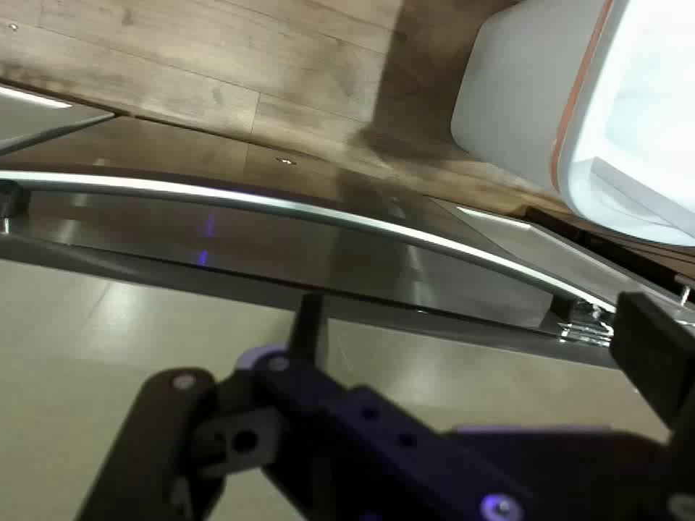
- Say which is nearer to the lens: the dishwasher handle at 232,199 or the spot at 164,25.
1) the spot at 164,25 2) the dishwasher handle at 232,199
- 2
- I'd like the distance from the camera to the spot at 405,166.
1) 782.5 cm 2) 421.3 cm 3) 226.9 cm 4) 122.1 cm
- 4
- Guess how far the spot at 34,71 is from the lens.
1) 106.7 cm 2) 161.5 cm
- 1
